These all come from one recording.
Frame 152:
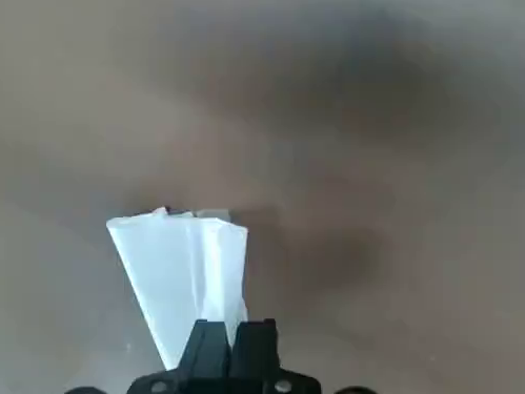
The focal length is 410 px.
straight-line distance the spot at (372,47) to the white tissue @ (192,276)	13.7 cm.
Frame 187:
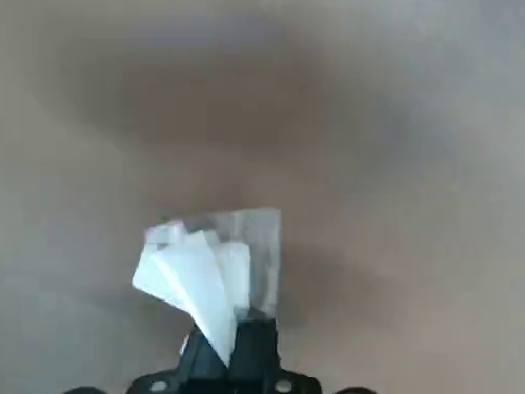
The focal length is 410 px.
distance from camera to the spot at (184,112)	13.5 cm.
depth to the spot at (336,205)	14.9 cm.
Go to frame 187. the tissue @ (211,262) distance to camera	14.5 cm.
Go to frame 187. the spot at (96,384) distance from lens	18.7 cm.
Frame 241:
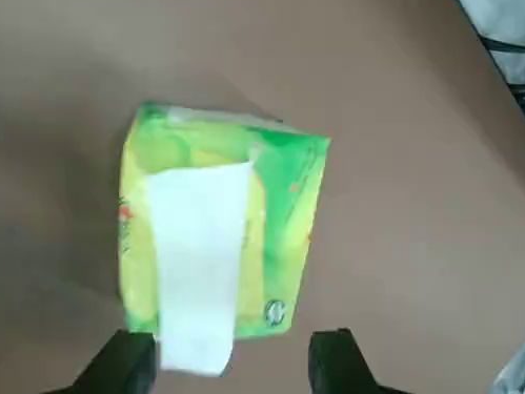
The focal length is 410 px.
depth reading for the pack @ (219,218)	21.5 cm.
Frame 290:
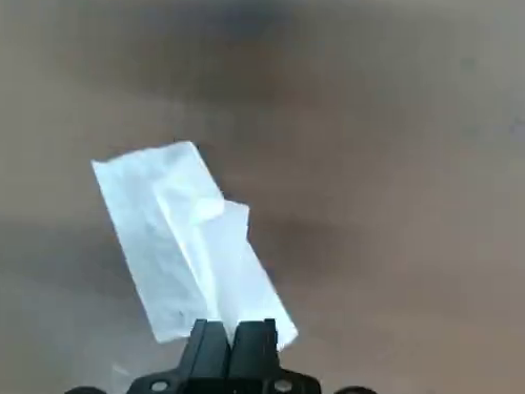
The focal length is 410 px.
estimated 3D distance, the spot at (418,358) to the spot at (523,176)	12.3 cm.
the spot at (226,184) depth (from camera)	18.5 cm.
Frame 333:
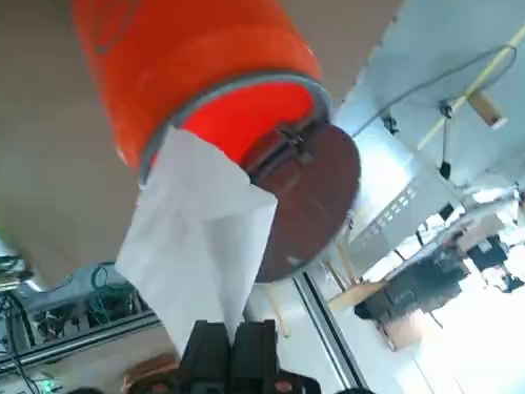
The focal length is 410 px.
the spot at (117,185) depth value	62.3 cm.
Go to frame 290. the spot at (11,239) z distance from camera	19.2 cm.
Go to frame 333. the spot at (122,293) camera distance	245.4 cm.
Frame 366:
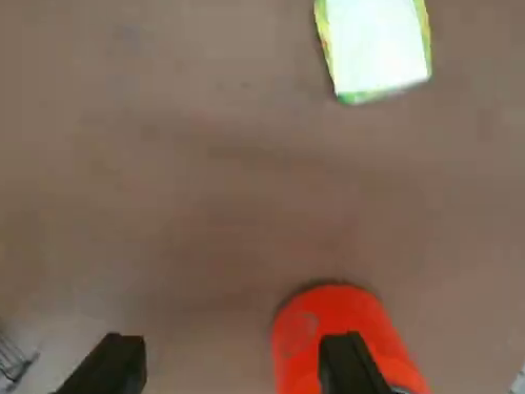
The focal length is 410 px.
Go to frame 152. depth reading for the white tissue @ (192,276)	21.0 cm.
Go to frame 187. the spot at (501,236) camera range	15.4 cm.
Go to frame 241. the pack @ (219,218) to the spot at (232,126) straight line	4.9 cm.
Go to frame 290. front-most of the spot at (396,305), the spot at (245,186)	The spot at (245,186).
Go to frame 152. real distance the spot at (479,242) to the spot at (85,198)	18.7 cm.
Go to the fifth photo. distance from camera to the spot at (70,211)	62.6 cm.
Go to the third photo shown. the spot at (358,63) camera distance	28.6 cm.
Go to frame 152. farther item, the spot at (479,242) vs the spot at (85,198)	The spot at (85,198).
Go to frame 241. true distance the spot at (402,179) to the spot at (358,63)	10.2 cm.
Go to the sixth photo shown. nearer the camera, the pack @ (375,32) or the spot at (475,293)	The pack @ (375,32).
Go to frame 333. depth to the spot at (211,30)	26.6 cm.
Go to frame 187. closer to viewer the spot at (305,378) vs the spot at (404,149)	The spot at (305,378).
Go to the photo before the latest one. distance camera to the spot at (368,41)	59.2 cm.
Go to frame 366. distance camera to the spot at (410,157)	53.9 cm.
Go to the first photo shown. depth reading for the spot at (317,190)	17.9 cm.
